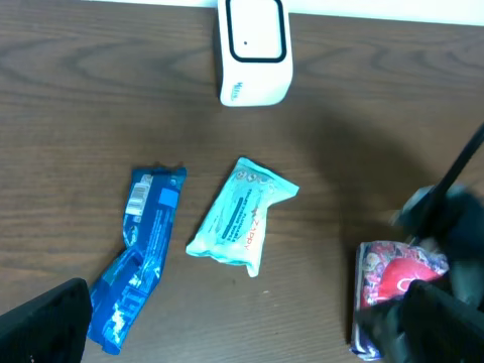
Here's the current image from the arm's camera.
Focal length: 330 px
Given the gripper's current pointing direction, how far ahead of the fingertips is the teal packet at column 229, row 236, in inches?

approximately 8.5 in

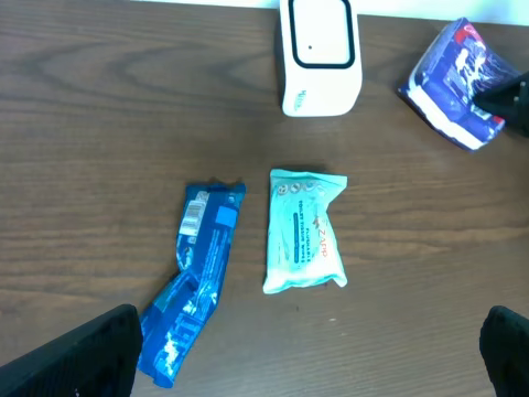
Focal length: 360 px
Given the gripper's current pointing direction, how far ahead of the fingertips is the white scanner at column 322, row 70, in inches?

approximately 13.2 in

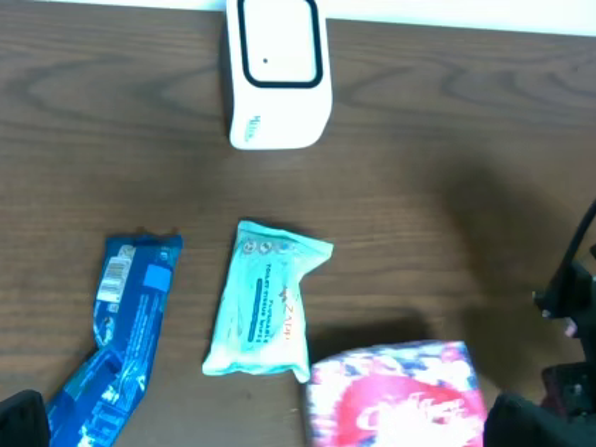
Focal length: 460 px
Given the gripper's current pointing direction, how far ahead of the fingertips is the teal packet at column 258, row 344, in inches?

approximately 8.2 in

